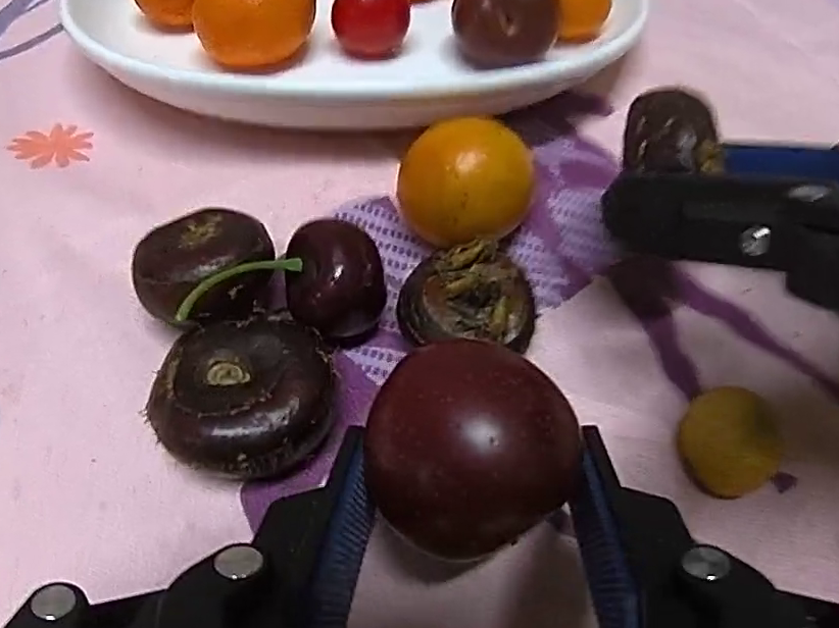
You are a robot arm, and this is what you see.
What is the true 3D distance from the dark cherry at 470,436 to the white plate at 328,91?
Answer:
10.4 centimeters
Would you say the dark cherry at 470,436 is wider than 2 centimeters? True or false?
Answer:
true
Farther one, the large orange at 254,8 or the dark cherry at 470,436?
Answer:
the large orange
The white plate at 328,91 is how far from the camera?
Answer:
15.9 centimeters
